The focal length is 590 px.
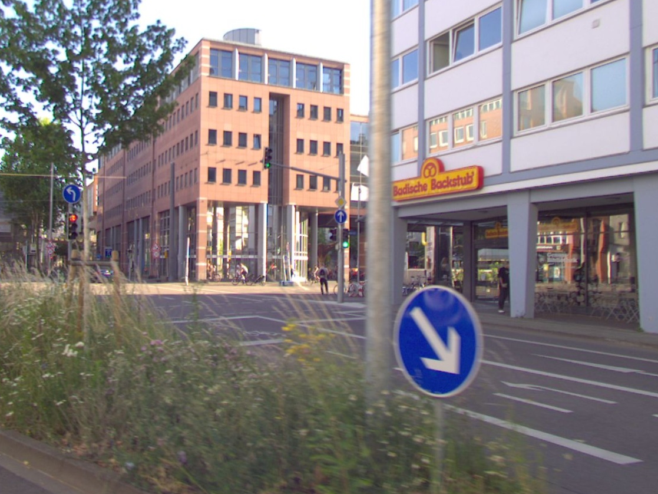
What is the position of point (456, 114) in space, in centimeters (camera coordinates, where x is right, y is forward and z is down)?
(418, 2062, -431)

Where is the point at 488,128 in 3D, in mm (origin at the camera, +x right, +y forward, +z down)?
(4894, 19487, -3612)

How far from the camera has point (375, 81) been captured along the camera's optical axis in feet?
12.4

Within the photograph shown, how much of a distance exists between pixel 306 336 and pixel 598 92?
32.9 ft

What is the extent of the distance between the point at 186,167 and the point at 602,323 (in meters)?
40.5

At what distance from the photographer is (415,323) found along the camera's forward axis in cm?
1680

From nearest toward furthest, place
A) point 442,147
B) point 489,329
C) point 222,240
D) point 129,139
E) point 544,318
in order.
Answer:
1. point 129,139
2. point 489,329
3. point 544,318
4. point 442,147
5. point 222,240

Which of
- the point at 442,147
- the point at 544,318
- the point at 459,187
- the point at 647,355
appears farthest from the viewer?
the point at 442,147

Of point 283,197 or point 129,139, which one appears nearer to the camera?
point 129,139

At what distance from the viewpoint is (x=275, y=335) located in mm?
12739

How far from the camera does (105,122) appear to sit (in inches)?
278

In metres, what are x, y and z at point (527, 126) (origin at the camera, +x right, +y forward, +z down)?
(5.62, 18.09, -3.40)

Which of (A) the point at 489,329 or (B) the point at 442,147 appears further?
(B) the point at 442,147

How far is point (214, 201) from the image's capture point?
4878 centimetres

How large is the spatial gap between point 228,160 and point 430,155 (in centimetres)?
3071

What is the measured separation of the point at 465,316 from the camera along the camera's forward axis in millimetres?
18471

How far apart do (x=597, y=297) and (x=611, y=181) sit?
5.70 metres

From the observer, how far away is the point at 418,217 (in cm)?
2479

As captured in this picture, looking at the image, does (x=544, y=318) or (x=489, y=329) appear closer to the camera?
(x=489, y=329)

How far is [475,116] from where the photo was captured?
782 inches

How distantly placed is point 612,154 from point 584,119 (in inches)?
51.3

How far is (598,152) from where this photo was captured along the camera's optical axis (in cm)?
1612

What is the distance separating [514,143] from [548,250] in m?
4.63
